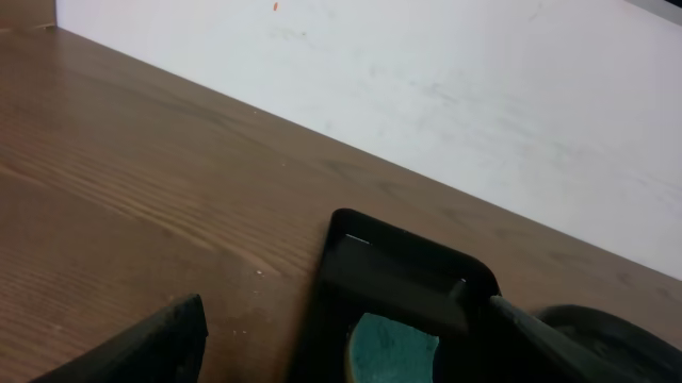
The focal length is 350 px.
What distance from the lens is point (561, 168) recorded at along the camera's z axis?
59.1 centimetres

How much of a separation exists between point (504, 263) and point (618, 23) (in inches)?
14.51

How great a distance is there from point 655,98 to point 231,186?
63.0cm

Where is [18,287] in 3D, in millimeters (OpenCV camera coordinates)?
(-214, 63, 225)

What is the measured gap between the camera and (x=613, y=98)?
52.5cm

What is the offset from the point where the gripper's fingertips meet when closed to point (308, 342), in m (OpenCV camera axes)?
(-0.027, 0.082, 0.171)

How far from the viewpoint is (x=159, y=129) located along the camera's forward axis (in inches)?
17.08

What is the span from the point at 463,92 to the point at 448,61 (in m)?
0.05

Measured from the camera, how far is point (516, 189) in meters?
0.62

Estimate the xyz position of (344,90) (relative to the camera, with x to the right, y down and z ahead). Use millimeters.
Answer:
(0, -163, 559)

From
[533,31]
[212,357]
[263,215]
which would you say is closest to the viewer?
[212,357]

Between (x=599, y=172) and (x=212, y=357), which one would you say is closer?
(x=212, y=357)

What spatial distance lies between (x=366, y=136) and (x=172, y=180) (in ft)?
1.08

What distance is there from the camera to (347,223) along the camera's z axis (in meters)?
0.36

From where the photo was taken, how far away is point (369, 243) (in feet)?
1.19

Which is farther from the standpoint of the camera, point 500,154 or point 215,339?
point 500,154

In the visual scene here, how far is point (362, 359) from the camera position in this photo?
242 millimetres

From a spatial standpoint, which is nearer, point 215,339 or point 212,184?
point 215,339

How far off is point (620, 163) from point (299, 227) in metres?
0.56

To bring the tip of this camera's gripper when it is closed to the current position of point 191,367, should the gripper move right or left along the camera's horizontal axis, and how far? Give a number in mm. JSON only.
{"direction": "left", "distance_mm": 39}

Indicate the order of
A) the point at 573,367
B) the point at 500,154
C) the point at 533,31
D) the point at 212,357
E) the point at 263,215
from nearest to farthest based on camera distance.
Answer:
the point at 573,367, the point at 212,357, the point at 263,215, the point at 533,31, the point at 500,154

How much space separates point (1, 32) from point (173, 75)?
215mm

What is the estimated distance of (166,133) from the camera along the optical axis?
1.415ft

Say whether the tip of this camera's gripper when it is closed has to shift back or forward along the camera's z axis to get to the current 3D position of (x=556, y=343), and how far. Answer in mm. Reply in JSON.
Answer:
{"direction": "back", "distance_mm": 27}

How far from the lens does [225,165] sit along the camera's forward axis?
0.42 meters

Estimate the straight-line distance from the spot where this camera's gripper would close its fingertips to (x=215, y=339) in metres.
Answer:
0.19

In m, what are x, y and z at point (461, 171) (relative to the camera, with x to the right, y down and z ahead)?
(0.206, -0.035, 0.609)
